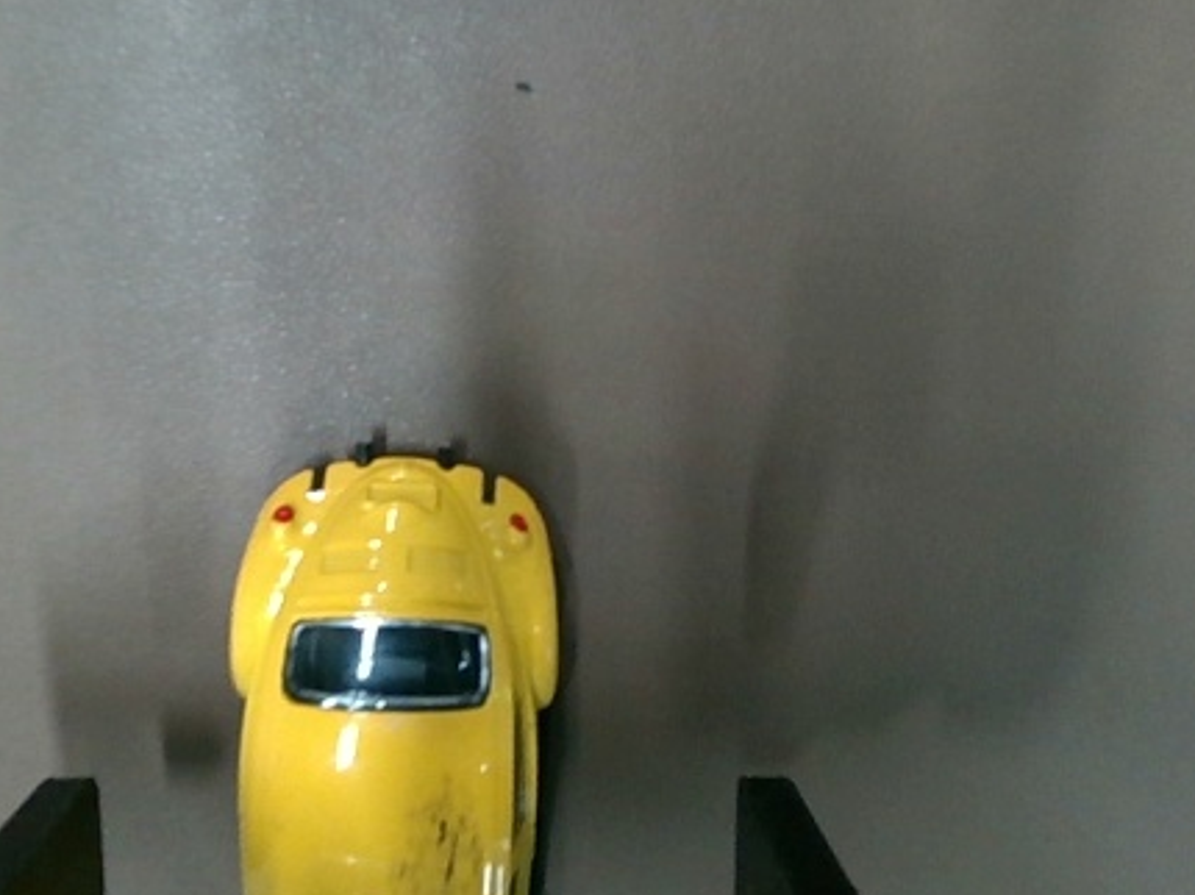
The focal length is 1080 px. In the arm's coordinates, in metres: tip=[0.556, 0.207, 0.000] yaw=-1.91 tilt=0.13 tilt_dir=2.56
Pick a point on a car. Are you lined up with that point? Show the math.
Car: pixel (393, 785)
Spot straight below the gripper: (421, 797)
Offset right in the image ≈ -0.001 m
Offset up in the image ≈ 0.020 m
Image right, in the arm's axes = (cos(yaw), sin(yaw)) = (cos(-1.91), sin(-1.91)) = (-0.333, -0.943)
Image up, in the arm's axes = (-sin(yaw), cos(yaw)) = (0.943, -0.333)
Move = offset right · image right + offset up · image up = -0.001 · (-0.333, -0.943) + 0.020 · (0.943, -0.333) = (0.019, -0.006) m
Target = tip + move = (0.556, 0.207) + (0.019, -0.006) = (0.575, 0.201) m
Length of the move = √(0.019² + (-0.006)²) = 0.01992 m
Lined up (within 0.02 m)? 0.01992 < 0.02, so yes
